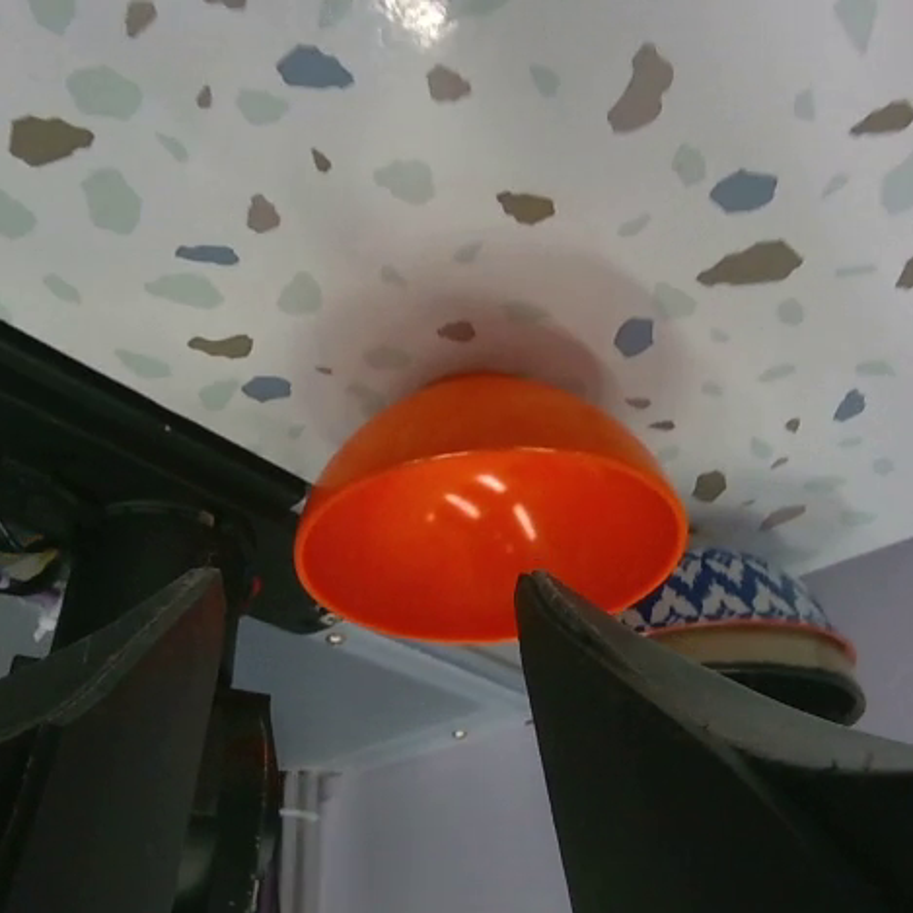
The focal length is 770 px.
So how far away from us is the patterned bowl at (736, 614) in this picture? 26.1 cm
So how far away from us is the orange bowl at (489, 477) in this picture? 26.8 cm
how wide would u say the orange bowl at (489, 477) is 10.2 cm
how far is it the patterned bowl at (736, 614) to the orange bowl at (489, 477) 9.6 cm
